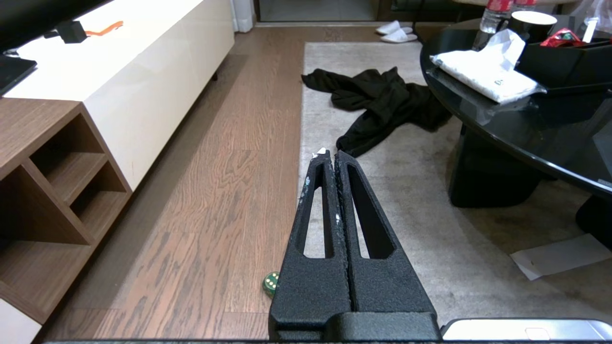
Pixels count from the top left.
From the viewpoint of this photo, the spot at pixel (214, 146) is 1.224 m away.
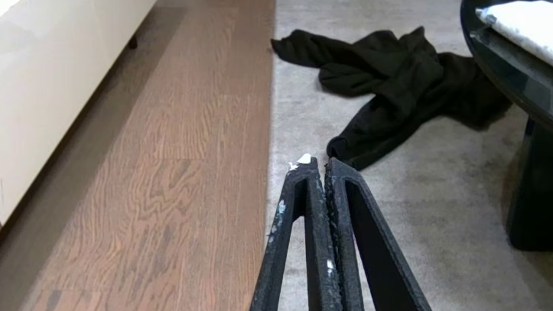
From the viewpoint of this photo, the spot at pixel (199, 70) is 1.567 m away.
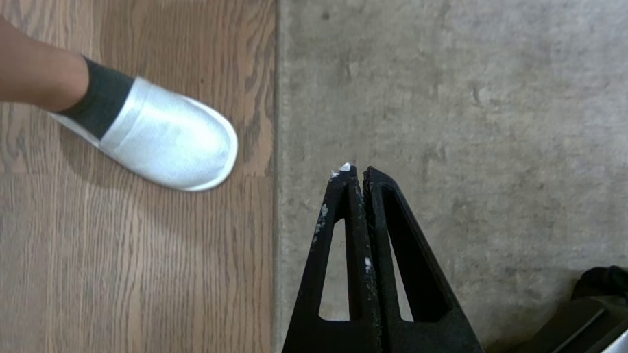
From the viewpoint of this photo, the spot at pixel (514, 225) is 0.552 m away.
